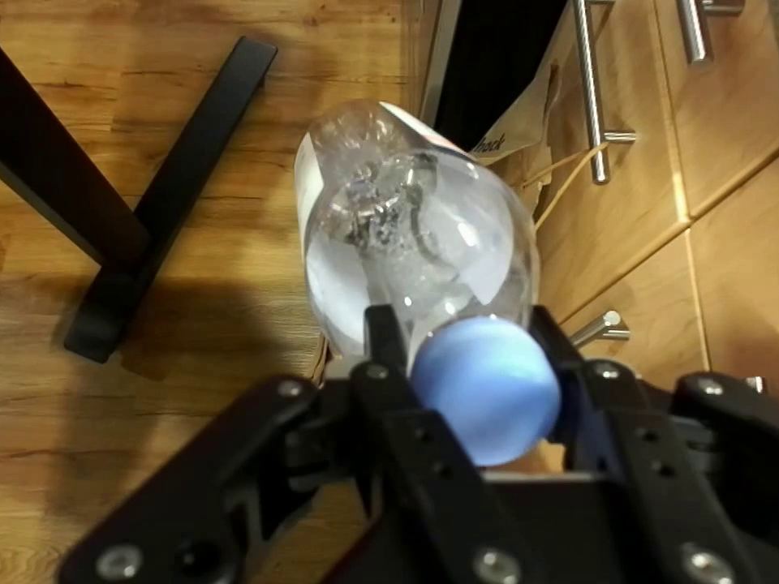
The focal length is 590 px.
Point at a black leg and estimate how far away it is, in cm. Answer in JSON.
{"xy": [14, 134], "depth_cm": 59.3}
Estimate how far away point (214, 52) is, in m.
1.222
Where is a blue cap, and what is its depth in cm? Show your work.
Location: (486, 390)
Edge pixels: (442, 329), (538, 440)
Apparent span = √((538 − 442)² + (440 − 329)²) = 147 px
Actual span ≈ 3.4 cm
Depth = focal length × actual span / apparent span = 590 × 3.4 / 147 = 13.6 cm
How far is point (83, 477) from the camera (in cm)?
96.6
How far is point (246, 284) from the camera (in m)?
1.067
